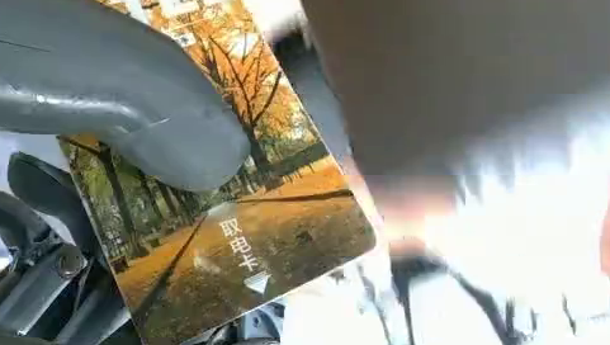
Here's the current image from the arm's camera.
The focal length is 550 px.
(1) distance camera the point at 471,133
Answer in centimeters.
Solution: approximately 19.8 cm
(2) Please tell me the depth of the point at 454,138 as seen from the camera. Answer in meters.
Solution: approximately 0.200 m
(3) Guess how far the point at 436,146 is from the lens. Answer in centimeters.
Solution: approximately 20.1 cm
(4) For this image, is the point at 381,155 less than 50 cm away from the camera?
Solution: yes
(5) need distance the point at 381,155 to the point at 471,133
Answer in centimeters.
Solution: approximately 3.1 cm
